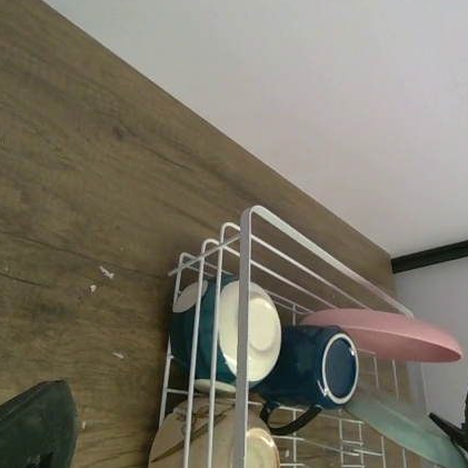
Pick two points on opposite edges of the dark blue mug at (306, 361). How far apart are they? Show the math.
Physical size ≈ 9.6 cm
Edge pixels: (306, 326), (306, 422)
Size in pixels = 422 − 326 = 96 px
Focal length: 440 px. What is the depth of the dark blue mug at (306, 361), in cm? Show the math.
Distance from the camera = focal length × physical size / size in pixels = 440 × 9.6 / 96 = 44.0 cm
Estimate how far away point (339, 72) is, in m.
0.49
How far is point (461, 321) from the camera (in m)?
0.93
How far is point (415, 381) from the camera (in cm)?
94.0
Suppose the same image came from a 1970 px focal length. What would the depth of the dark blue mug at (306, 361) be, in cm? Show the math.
Distance from the camera = focal length × physical size / size in pixels = 1970 × 9.6 / 96 = 197.0 cm
